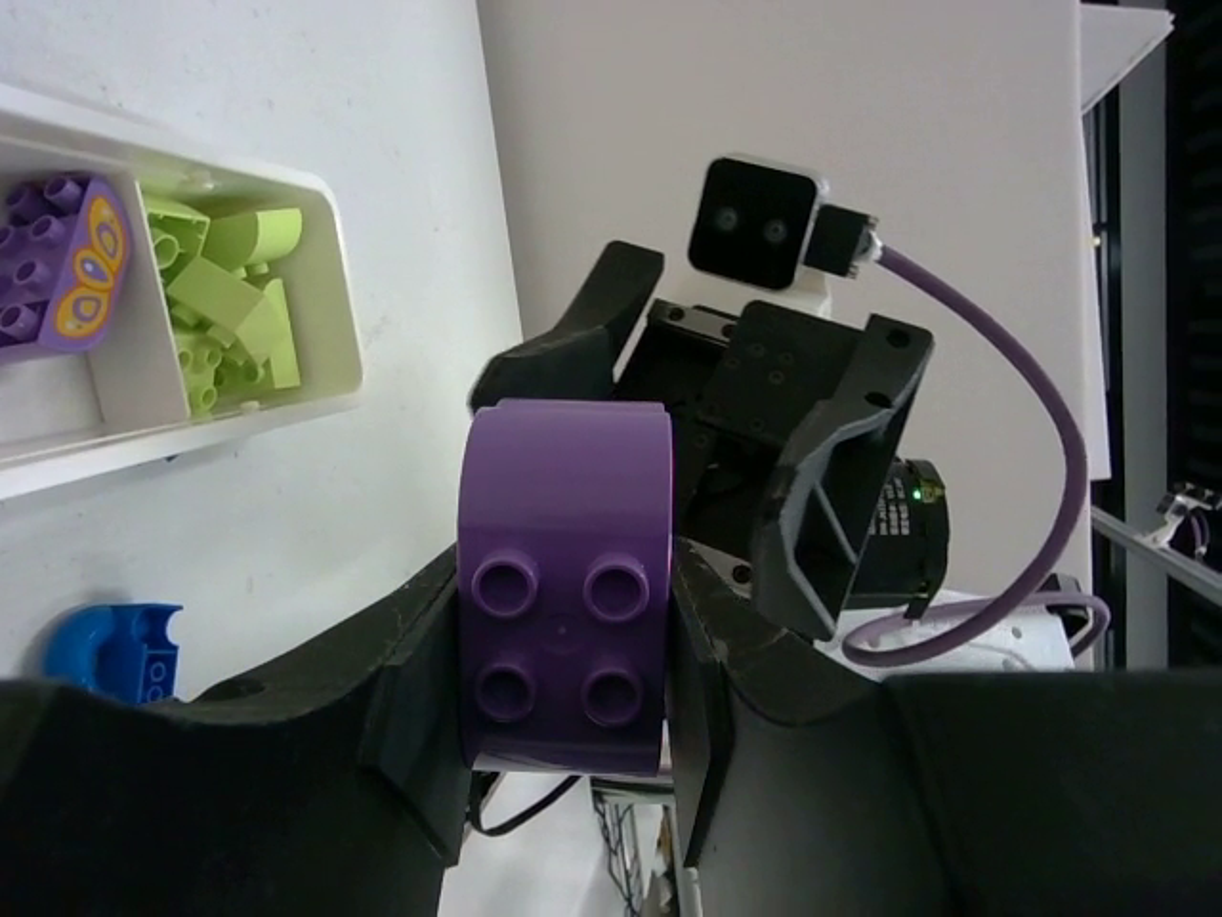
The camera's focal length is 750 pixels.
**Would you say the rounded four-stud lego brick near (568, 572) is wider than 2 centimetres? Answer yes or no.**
Yes

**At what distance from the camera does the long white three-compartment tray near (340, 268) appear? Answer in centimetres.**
It's about 32.8 centimetres away.

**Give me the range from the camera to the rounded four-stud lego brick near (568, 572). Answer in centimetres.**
It's about 11.3 centimetres away.

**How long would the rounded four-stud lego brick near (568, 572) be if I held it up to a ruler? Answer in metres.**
It measures roughly 0.059 metres.

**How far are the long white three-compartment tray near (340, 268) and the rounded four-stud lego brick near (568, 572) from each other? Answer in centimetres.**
Just about 26.5 centimetres.

